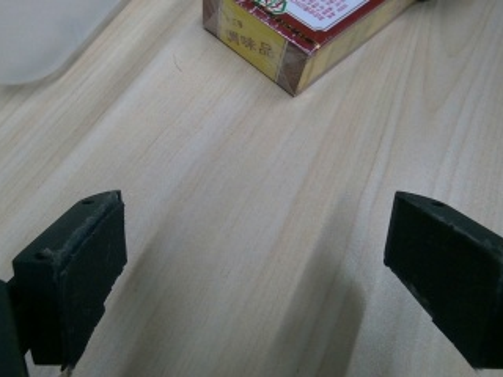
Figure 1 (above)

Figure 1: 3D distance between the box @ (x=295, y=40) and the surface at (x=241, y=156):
4.9 centimetres
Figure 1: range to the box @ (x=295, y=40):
13.2 centimetres
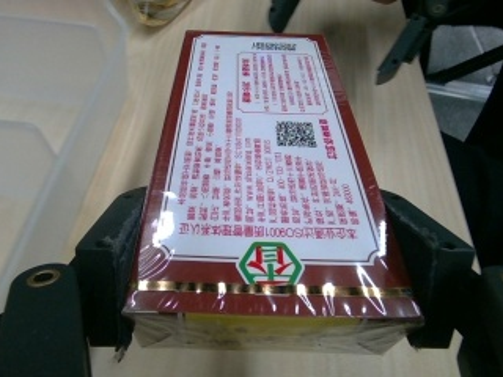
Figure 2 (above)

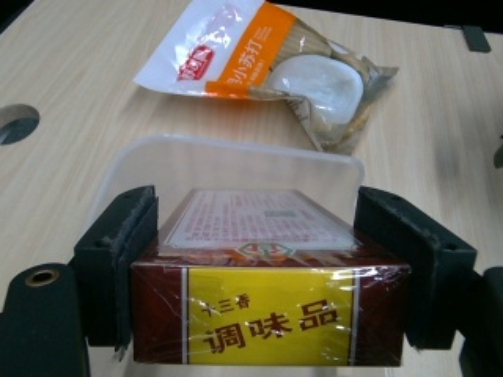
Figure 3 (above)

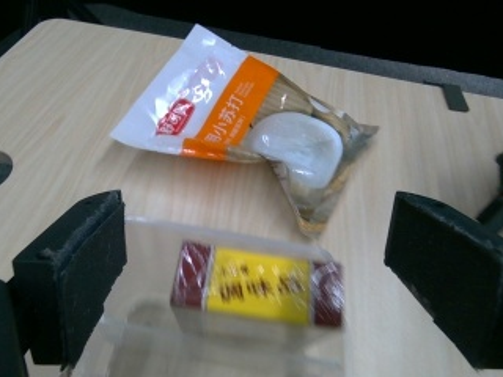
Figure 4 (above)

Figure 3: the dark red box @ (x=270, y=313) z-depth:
6.9 centimetres
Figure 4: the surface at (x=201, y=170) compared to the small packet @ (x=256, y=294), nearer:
the small packet @ (x=256, y=294)
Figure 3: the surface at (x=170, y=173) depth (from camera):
19.0 centimetres
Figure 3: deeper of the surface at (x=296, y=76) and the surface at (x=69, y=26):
the surface at (x=69, y=26)
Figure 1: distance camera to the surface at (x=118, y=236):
8.5 centimetres
